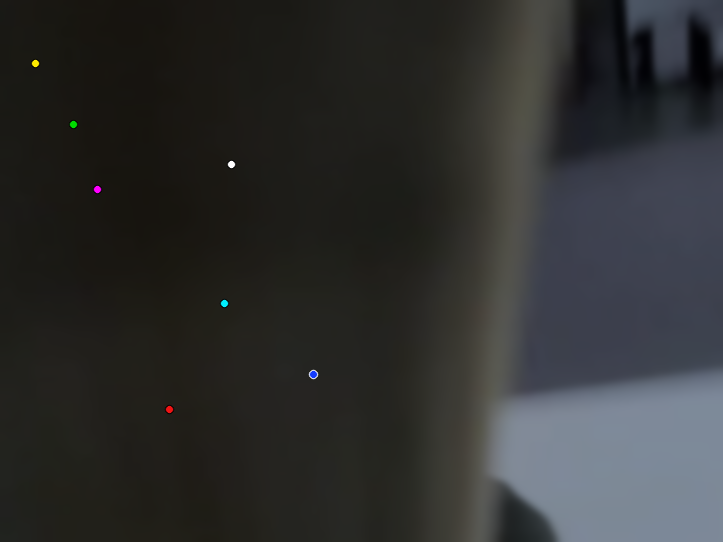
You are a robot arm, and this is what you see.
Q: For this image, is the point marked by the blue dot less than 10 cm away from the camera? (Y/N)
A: Y
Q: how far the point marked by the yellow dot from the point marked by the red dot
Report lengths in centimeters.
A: The point marked by the red dot lies at a distance from the point marked by the yellow dot of about 2.1 cm.
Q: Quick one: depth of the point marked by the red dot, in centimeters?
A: From the viewpoint of this photo, the point marked by the red dot is 4.7 cm away.
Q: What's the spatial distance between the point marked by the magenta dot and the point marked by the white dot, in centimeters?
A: As the crow flies, the point marked by the magenta dot to the point marked by the white dot is 0.8 cm.
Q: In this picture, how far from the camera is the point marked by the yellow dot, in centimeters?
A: In this image, the depth of the point marked by the yellow dot is roughly 4.2 cm.
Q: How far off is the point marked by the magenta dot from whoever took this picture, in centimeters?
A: From the viewpoint of this photo, the point marked by the magenta dot is 4.5 cm away.
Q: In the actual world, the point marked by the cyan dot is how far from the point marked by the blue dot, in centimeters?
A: The segment joining the point marked by the cyan dot and the point marked by the blue dot has a length of 0.7 cm.
